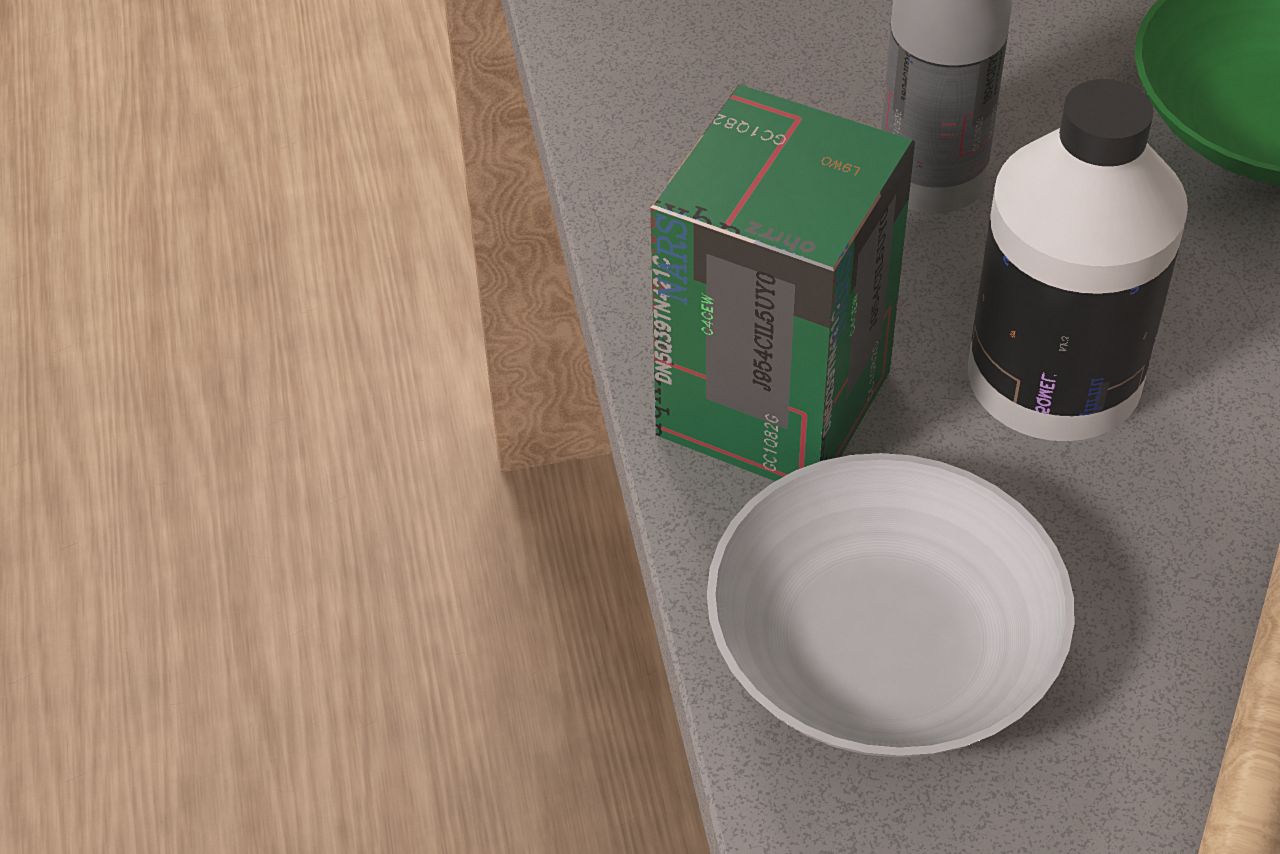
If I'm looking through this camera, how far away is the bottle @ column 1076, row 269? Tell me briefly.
Depth: 28.6 inches.
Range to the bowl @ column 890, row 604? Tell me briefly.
Close to 29.4 inches.
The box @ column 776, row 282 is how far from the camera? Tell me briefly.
27.7 inches, roughly.
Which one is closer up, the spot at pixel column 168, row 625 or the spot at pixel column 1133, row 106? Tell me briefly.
Closer: the spot at pixel column 1133, row 106
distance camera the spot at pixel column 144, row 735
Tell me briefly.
61.2 inches from the camera.
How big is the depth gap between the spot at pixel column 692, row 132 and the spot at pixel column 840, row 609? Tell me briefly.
That's about 6.5 inches.
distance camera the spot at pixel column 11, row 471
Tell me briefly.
67.6 inches, roughly.
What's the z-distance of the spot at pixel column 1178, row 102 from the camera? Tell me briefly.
Somewhere near 35.5 inches.
